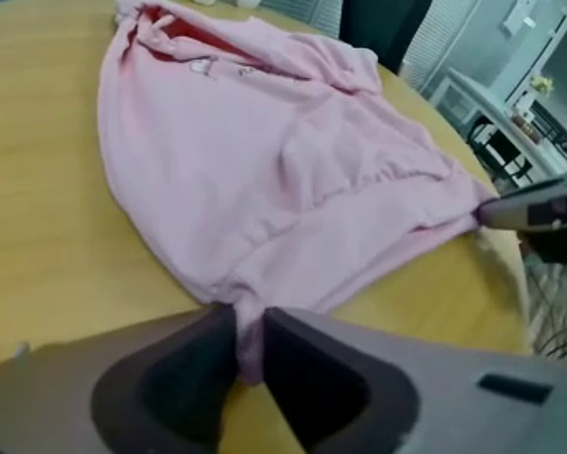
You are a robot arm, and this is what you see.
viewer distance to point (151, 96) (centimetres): 16.0
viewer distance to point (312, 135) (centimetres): 19.9
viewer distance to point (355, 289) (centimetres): 15.3
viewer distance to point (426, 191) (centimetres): 21.1
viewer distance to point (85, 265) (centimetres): 9.8
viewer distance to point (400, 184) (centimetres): 20.2
